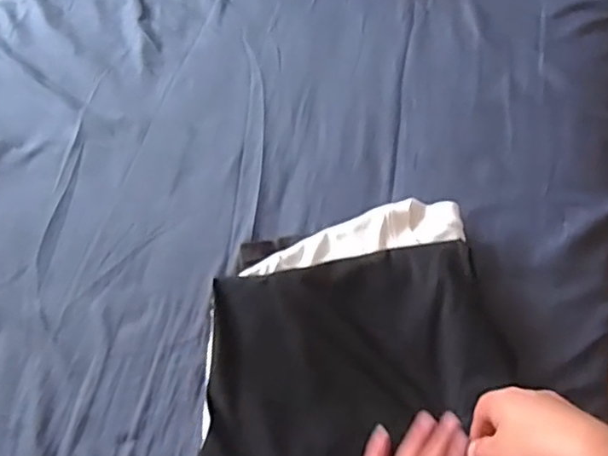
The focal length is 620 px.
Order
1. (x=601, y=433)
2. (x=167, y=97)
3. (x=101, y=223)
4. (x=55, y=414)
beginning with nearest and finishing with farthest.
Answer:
(x=601, y=433)
(x=55, y=414)
(x=101, y=223)
(x=167, y=97)

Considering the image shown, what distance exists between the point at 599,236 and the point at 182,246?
0.461 metres

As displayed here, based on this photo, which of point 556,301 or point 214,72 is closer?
point 556,301

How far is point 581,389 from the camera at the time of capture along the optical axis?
0.561 meters

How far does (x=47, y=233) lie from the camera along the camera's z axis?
30.06 inches

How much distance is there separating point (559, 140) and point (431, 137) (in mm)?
151

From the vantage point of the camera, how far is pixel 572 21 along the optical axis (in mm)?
782

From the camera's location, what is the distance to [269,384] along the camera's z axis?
569 millimetres

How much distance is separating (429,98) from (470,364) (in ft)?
1.169

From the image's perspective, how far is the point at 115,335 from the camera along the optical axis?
689 mm

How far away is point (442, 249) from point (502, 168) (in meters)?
0.165

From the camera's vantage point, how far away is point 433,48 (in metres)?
0.796

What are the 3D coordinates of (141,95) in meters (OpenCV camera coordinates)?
(-0.218, -0.183, 0.851)

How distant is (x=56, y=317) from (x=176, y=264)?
0.134m

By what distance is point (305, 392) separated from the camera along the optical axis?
568 mm

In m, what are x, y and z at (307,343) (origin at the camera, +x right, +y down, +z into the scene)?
(0.006, 0.104, 0.583)

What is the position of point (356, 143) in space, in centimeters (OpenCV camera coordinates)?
(6.7, -10.5, 74.8)

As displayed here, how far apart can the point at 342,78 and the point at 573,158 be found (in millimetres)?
312

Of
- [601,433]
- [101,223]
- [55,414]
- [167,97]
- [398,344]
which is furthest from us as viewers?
[167,97]

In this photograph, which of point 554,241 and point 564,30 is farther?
point 564,30

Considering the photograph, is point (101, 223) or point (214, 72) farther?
point (214, 72)

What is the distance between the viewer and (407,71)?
787 mm

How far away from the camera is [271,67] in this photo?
0.837m
